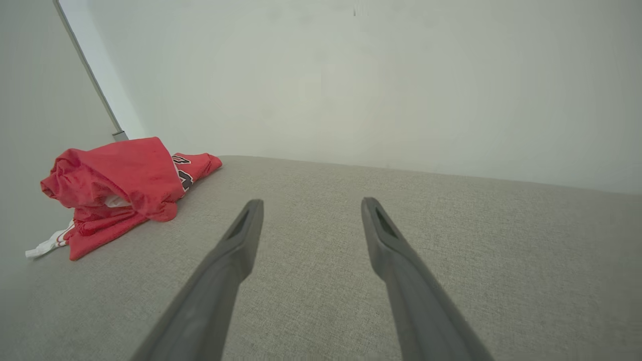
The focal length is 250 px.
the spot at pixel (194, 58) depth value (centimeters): 69.0
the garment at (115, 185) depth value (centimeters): 31.9
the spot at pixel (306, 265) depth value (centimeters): 23.7
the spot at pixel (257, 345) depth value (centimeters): 18.4
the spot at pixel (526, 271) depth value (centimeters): 19.9
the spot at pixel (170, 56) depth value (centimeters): 73.1
